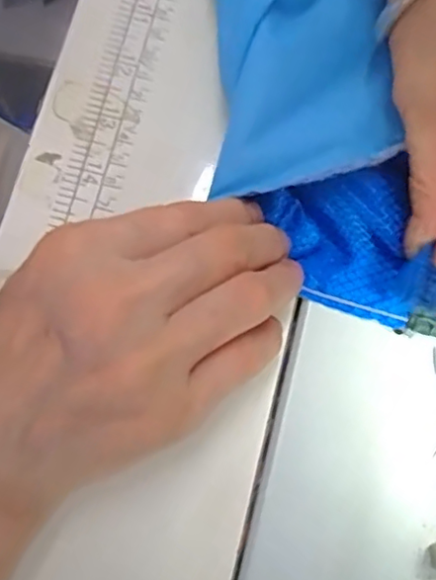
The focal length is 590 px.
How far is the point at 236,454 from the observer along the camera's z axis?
214mm

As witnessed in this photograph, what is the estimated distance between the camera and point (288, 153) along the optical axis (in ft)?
0.74

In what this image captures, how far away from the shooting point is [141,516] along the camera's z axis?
202mm

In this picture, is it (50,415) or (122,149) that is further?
(122,149)

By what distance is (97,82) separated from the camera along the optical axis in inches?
10.26

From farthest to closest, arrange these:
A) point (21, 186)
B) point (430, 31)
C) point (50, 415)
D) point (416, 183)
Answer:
1. point (21, 186)
2. point (416, 183)
3. point (430, 31)
4. point (50, 415)

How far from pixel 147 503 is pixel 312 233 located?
0.399ft

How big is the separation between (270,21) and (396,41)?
0.04m

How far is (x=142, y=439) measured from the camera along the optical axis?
0.581ft

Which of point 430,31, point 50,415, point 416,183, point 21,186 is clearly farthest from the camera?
point 21,186

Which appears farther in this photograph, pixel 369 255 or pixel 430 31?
pixel 369 255

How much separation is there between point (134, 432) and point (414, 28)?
6.09 inches

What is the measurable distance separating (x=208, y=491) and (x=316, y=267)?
95 millimetres

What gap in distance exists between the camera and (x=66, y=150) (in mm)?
250

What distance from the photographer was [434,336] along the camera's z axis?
226mm

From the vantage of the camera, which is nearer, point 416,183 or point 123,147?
point 416,183

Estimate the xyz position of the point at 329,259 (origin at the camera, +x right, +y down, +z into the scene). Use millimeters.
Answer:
(43, -11, 234)

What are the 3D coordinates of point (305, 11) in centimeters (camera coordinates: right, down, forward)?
(3.1, -9.9, 22.6)

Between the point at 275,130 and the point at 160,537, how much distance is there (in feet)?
0.50

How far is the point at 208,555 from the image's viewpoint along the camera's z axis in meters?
0.20

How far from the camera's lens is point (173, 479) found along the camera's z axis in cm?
20.8

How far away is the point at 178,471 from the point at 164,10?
19.9cm

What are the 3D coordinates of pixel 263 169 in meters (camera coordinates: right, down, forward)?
(0.017, -0.044, 0.225)
